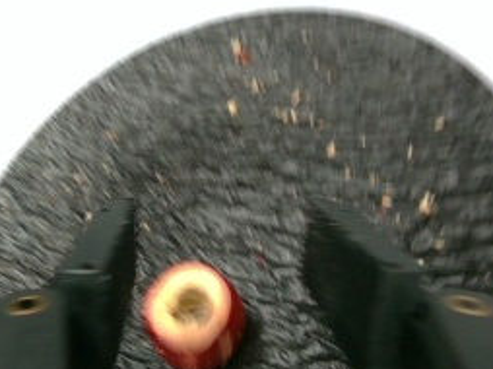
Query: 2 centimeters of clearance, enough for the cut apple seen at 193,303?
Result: Nope
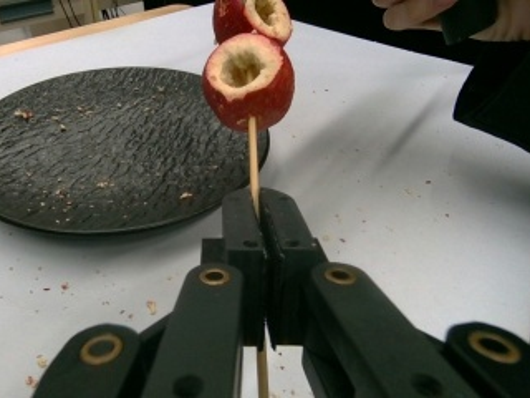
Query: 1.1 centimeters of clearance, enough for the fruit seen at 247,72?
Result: Nope
